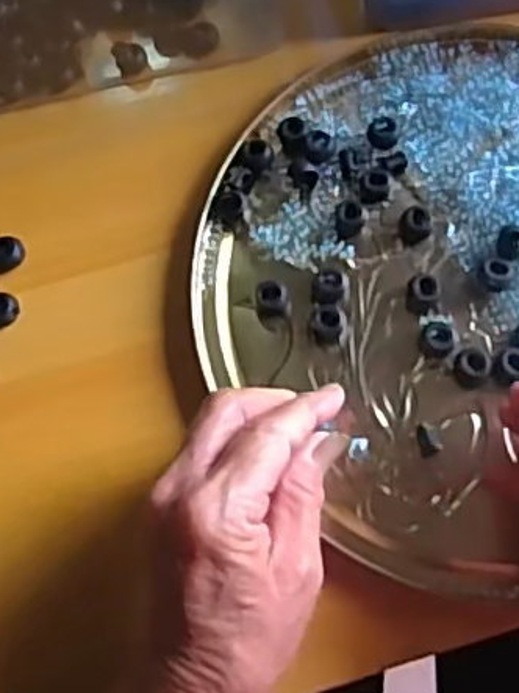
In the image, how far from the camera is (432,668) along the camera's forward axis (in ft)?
1.661

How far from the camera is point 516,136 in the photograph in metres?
0.458

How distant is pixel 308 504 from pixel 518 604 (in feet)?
0.368

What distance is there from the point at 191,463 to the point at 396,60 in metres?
0.264

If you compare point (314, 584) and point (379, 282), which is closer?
point (314, 584)

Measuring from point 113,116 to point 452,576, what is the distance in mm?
301

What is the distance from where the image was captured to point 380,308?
1.457ft

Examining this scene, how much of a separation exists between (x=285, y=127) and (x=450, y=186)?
0.312ft

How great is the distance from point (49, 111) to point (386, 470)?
27.0cm

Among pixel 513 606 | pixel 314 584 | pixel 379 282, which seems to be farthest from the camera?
pixel 379 282

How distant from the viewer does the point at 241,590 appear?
33.9 centimetres

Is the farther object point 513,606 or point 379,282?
point 379,282

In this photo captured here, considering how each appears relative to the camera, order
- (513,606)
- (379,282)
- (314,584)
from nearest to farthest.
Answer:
(314,584) → (513,606) → (379,282)

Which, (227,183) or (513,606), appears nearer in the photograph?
(513,606)

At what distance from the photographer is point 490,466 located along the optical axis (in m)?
0.420

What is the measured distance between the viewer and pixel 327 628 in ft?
1.371

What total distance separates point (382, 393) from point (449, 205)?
0.344ft

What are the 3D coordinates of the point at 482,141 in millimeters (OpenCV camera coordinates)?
(120, -110, 458)

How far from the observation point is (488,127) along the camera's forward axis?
0.460m

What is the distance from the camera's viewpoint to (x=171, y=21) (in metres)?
0.498

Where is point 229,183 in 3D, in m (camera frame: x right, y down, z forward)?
(-0.016, -0.088, 0.466)

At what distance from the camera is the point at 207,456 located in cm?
36.0

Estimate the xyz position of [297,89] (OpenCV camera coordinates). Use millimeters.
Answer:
(22, -146, 484)
